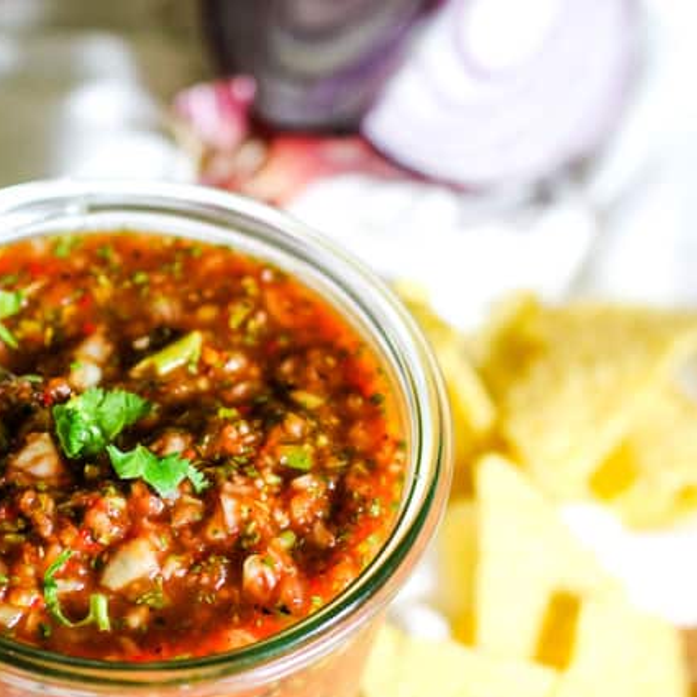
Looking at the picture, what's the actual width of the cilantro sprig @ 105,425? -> 0.011 m
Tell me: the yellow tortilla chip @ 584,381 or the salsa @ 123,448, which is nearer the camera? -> the salsa
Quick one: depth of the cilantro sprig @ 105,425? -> 0.317 m
